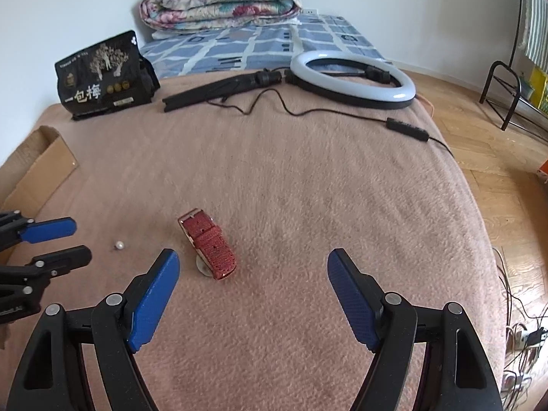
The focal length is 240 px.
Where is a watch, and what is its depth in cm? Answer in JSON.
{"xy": [207, 245], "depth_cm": 14.9}
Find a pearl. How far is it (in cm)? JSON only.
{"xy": [118, 245], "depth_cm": 20.2}
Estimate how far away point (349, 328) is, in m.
0.142
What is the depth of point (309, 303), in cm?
16.0
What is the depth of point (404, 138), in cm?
27.2
